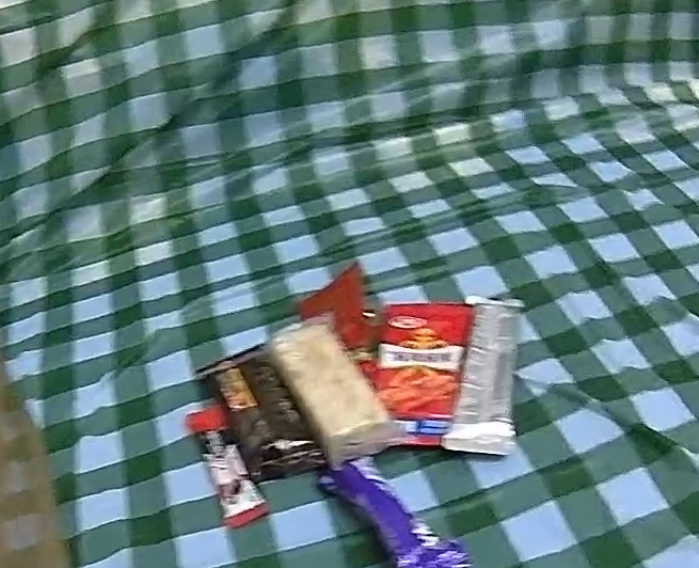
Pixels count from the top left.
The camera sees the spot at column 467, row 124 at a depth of 30.4 in.
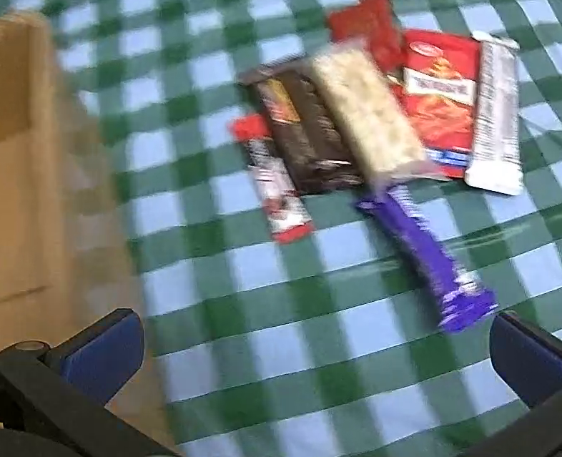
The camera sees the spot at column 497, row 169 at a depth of 13.7 in.
